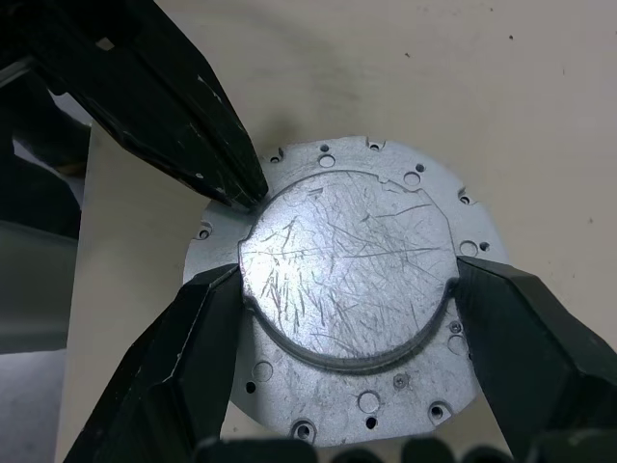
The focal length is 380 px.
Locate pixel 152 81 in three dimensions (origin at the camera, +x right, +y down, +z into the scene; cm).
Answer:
(-3.8, -3.8, 9.3)

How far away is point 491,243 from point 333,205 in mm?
44

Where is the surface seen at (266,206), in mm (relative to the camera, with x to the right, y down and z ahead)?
(-11, -7, 106)

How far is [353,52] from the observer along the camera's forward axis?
18.3 cm

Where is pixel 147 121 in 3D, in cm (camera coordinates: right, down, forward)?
(-3.9, -2.8, 9.2)

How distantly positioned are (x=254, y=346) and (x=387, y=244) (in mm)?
43

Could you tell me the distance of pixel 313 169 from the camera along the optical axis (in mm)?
110

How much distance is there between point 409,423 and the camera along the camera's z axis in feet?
0.28

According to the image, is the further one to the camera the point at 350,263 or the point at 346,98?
the point at 346,98

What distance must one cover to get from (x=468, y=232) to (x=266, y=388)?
67 mm

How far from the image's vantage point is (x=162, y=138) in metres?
0.09

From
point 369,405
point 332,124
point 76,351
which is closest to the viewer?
point 369,405

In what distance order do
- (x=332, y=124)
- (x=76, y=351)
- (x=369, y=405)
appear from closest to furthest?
(x=369, y=405) → (x=76, y=351) → (x=332, y=124)

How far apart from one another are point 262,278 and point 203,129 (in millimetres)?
42

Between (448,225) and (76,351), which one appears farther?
(76,351)

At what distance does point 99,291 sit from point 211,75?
9.0 cm

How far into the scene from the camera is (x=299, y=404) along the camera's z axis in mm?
88

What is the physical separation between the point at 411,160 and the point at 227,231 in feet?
0.19

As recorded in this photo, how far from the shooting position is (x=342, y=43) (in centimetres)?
18.5

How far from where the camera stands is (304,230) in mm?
103

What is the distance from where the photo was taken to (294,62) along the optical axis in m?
0.18

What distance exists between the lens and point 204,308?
73 millimetres

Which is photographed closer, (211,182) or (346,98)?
(211,182)
